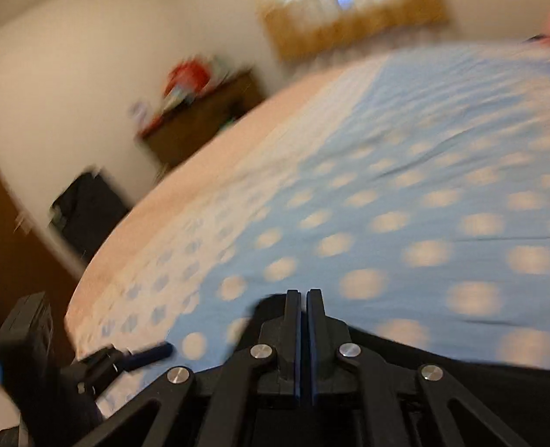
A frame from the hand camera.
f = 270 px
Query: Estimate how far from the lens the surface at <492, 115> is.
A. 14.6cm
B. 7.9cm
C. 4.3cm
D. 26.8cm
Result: D
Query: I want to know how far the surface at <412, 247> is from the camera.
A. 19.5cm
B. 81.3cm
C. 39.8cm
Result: A
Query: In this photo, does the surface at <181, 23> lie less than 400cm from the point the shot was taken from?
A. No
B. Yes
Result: B
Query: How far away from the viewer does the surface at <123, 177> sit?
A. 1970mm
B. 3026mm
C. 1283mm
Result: A
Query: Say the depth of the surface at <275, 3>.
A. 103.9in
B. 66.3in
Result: B
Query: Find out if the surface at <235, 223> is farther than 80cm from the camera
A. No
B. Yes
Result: A
